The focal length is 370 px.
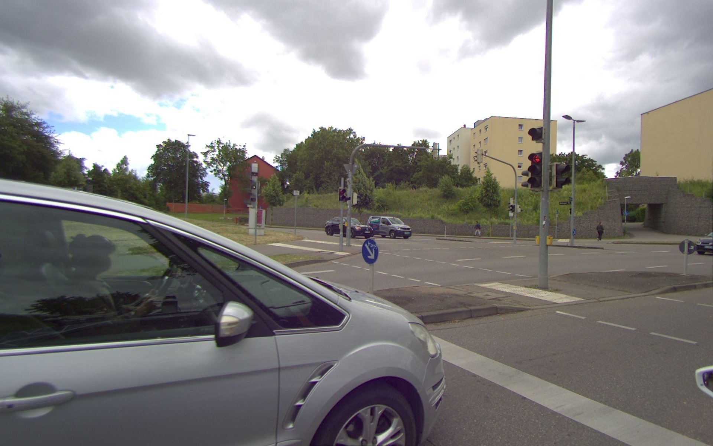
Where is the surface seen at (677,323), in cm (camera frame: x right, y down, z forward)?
(508, 149, 584)

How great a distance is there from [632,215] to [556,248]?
159ft

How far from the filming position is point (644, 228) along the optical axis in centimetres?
4191

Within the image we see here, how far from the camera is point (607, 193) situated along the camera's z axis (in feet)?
135

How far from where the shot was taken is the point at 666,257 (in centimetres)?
1590

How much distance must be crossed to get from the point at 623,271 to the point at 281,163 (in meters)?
71.6

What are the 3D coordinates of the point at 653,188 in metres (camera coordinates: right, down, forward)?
(33.63, -4.02, 41.80)

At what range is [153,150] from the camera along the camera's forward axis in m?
76.4

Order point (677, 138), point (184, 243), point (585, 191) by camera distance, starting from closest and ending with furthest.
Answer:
point (184, 243) < point (585, 191) < point (677, 138)

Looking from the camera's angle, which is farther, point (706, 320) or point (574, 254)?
point (574, 254)

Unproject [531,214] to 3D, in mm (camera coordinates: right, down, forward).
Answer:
(20029, -1254, 42518)

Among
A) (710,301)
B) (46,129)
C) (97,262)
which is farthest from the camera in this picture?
(46,129)

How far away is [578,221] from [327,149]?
4660cm

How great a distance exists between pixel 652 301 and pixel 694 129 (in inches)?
2702

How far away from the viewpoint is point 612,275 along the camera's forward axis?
1003 centimetres

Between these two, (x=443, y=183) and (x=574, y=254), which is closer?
(x=574, y=254)

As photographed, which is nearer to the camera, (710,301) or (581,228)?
(710,301)

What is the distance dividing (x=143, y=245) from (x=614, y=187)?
52196mm

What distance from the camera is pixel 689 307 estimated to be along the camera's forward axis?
6889 millimetres

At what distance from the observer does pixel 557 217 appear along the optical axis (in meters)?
39.7

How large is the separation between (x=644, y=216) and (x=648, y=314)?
164ft

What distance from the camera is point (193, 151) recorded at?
77278mm

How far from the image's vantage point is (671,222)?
39.2 m
